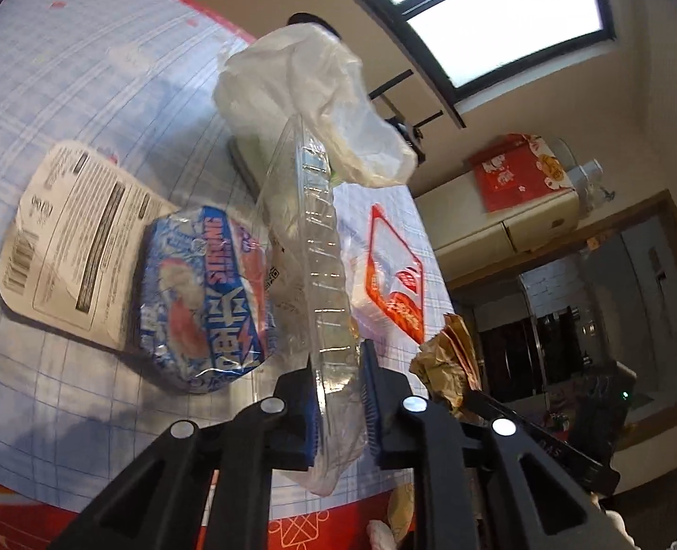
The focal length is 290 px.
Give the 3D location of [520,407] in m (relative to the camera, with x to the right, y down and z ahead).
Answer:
(2.043, 1.478, 2.567)

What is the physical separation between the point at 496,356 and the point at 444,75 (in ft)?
9.711

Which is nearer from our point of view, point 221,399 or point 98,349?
point 98,349

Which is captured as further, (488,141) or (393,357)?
(488,141)

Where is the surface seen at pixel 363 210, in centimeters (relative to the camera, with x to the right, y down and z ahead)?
(3.4, -8.8, 39.2)

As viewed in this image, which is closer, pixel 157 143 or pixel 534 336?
pixel 157 143

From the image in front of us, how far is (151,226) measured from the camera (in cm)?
14.2

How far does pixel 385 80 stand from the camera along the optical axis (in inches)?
47.50

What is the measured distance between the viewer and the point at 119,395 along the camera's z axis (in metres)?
0.110

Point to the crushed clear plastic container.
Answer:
[311,239]

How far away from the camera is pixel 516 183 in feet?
4.698

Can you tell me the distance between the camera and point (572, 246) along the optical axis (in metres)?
1.604

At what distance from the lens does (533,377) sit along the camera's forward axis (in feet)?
8.594

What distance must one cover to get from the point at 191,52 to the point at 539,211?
1684 mm

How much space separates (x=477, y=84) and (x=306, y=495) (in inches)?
76.79

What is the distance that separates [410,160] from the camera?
189mm

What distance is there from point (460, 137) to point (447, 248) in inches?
28.28

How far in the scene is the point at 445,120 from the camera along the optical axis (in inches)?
57.25
